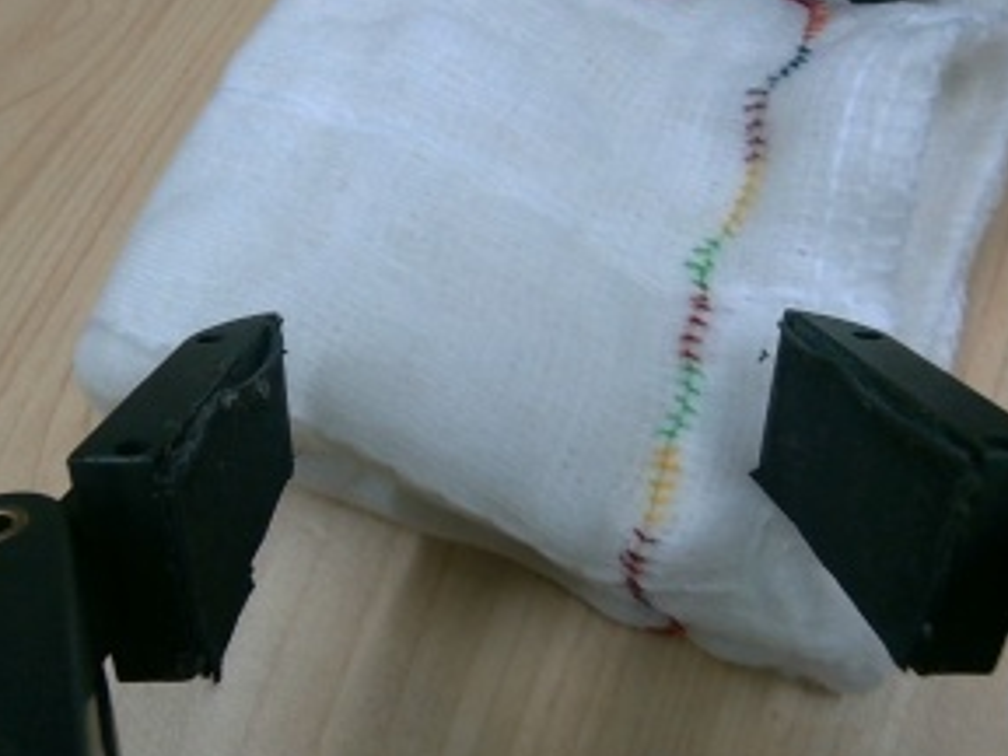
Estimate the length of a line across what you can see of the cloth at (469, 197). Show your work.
Real size ≈ 12.9 cm
Opposite edges: (197, 124), (957, 329)
Apparent size = √((957 − 197)² + (329 − 124)²) = 787 px
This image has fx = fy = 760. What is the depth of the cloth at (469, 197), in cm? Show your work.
Depth = focal length × real size ÷ apparent size = 760 × 12.9 ÷ 787 = 12.5 cm
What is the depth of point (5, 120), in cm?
18.0
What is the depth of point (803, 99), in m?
0.12
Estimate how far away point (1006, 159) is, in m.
0.13
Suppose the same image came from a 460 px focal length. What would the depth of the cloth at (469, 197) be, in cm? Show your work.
Depth = focal length × real size ÷ apparent size = 460 × 12.9 ÷ 787 = 7.5 cm
